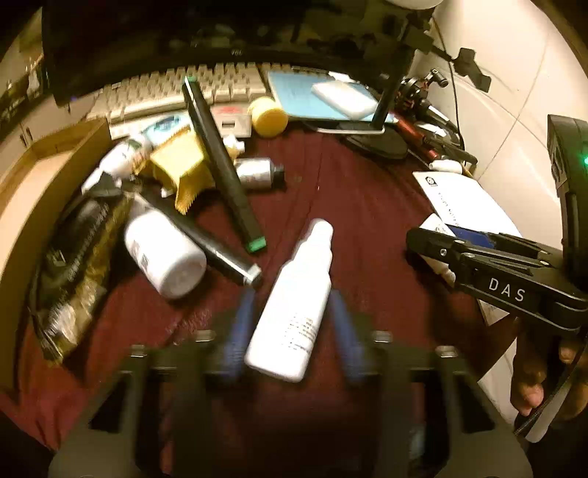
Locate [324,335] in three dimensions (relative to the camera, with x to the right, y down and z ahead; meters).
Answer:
(0.019, 0.054, 0.119)

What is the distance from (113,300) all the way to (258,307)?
0.095 metres

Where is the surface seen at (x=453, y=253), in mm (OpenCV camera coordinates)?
(90, 7, 102)

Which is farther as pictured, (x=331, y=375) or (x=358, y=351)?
(x=331, y=375)

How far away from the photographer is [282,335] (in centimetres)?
9.2

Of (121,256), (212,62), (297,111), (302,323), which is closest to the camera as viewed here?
(302,323)

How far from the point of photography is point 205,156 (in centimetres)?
14.3

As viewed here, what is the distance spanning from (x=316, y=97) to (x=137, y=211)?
26.5 cm

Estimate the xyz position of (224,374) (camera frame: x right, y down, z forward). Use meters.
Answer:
(-0.022, 0.044, 0.063)

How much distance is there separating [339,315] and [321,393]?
48 millimetres

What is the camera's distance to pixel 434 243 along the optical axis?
125mm

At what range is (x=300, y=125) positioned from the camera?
264mm

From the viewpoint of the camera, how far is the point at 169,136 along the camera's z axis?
176mm

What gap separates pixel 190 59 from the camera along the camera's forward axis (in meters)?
0.259

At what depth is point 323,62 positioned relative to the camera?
326mm

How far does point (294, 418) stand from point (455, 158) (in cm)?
35.5

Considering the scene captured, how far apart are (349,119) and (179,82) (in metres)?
0.258

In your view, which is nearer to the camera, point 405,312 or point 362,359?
point 362,359

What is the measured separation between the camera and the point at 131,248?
10.5 centimetres

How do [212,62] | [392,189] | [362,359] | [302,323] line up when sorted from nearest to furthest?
[362,359], [302,323], [392,189], [212,62]

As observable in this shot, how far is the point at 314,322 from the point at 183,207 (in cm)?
11.3

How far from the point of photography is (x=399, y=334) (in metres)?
0.124

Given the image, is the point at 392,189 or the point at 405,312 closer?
the point at 405,312
